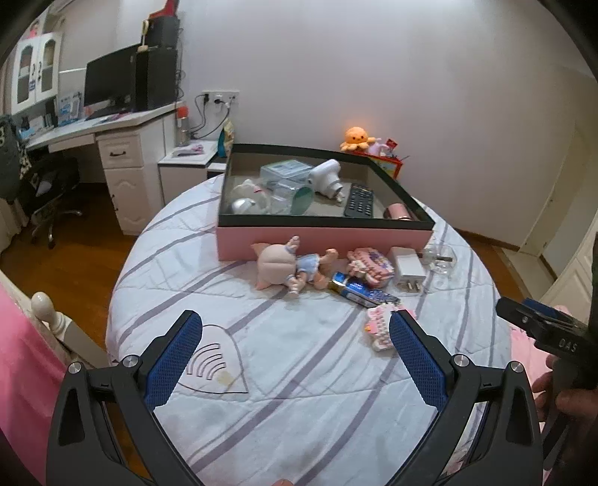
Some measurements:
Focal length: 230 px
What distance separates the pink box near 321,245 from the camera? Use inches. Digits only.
10.1
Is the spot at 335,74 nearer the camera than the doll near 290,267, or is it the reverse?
doll near 290,267
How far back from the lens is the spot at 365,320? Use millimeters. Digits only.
211
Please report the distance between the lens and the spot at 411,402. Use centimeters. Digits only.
14.7
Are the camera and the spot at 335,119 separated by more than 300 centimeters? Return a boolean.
False
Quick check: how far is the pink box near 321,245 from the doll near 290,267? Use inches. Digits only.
2.2
